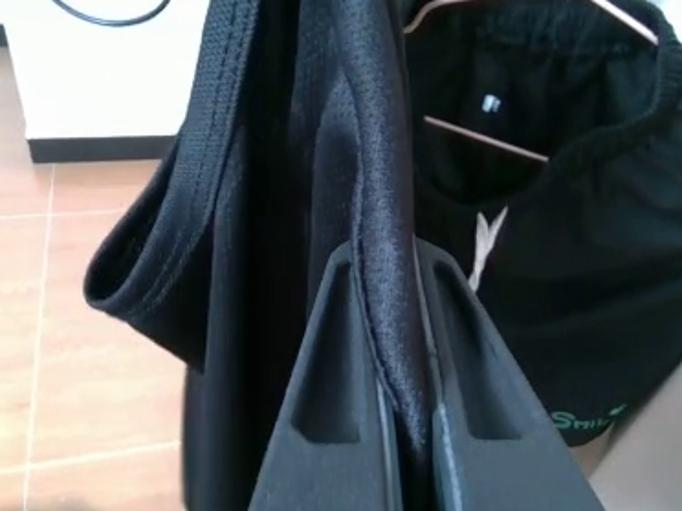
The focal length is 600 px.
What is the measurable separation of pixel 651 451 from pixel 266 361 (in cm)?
60.9

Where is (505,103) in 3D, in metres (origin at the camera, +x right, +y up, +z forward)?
(0.137, 0.127, 0.496)

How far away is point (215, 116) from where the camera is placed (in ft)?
0.45

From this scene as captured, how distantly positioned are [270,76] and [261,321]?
2.37 inches

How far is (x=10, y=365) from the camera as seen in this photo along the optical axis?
1.30 meters

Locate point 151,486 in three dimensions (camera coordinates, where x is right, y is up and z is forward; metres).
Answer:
(-0.380, -0.464, 1.163)

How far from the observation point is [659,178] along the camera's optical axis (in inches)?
17.86

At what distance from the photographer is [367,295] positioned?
0.337 ft

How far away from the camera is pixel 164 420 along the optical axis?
127.0cm

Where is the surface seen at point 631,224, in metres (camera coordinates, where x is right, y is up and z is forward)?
(0.238, 0.025, 0.480)

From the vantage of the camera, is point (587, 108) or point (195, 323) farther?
point (587, 108)

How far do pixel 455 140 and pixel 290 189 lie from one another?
15.66 inches

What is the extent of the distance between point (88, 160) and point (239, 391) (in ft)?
6.26

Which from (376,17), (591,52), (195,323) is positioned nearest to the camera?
(376,17)

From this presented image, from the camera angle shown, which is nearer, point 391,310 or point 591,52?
point 391,310

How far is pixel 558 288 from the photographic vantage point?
1.780ft

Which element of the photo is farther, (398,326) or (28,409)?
(28,409)

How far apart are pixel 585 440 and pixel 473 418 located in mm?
676

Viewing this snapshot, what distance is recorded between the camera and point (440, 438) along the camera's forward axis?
8.5cm

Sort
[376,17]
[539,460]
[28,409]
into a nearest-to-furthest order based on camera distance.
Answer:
[539,460] → [376,17] → [28,409]

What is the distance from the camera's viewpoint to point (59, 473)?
114.8 cm

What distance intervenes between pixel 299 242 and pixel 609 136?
36.1 cm

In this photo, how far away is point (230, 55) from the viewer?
0.438 feet
